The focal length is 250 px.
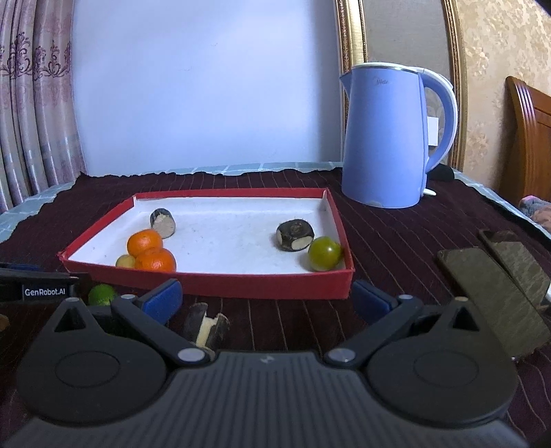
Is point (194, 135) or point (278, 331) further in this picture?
point (194, 135)

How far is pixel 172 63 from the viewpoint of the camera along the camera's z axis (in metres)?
0.790

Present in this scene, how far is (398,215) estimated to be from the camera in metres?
0.351

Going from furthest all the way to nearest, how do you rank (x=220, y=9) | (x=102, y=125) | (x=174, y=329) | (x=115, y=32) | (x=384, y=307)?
(x=102, y=125)
(x=115, y=32)
(x=220, y=9)
(x=174, y=329)
(x=384, y=307)

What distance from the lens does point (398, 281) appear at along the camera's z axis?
222 mm

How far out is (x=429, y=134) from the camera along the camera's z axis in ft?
2.048

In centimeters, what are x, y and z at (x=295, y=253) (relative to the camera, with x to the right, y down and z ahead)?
(3.2, 3.7, 27.9)

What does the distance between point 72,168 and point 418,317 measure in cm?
145.5

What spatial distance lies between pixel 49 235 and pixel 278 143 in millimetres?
740

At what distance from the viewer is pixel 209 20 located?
0.697 metres

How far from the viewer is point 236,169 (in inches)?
24.63

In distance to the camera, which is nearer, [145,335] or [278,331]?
[145,335]

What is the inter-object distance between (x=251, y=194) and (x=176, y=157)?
2.306 feet

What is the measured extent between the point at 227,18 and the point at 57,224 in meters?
0.819

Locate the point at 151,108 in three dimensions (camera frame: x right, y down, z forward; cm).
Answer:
(-45.8, -43.8, 88.3)

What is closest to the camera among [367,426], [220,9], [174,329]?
[367,426]

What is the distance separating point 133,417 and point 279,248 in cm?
25.9

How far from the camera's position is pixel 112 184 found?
0.591m

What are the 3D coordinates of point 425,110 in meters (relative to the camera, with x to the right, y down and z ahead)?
(0.259, -0.176, 0.334)

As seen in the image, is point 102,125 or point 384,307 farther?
point 102,125

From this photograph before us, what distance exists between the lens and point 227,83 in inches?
31.47

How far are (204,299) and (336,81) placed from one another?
30.61 inches

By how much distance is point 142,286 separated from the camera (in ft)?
0.746
